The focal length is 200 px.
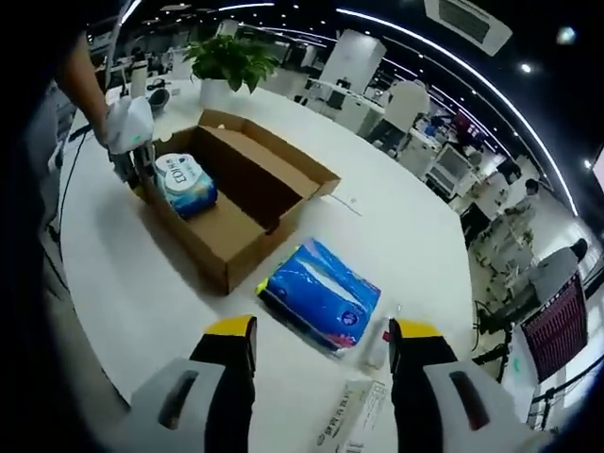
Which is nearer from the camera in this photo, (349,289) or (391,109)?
(349,289)

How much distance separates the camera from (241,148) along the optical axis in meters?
0.336

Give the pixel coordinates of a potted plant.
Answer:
[231,64]

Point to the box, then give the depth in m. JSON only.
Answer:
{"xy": [247, 203], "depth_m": 0.336}

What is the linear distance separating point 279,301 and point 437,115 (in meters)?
5.951

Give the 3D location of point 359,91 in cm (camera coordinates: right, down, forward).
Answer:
(113.8, -383.2, 439.6)

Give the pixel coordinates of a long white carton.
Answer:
[347,415]

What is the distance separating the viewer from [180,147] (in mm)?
306

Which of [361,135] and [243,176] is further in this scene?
[361,135]

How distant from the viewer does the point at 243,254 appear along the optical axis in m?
0.202

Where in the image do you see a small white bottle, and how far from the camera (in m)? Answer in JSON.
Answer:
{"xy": [379, 345], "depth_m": 0.242}

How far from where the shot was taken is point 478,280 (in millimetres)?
2032

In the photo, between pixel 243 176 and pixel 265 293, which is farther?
pixel 243 176

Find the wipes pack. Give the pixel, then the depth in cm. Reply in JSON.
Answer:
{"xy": [185, 182], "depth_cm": 25.1}

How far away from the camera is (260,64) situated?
0.512 meters

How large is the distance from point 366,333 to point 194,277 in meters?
0.271

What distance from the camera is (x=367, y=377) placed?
0.755 feet

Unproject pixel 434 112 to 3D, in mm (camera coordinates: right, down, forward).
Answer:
(3215, -3246, 4062)

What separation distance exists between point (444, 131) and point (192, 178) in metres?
5.634

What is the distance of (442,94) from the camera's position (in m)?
3.714

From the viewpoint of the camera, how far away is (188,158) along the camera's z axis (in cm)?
28.3

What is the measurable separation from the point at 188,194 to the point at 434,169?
2.677 metres
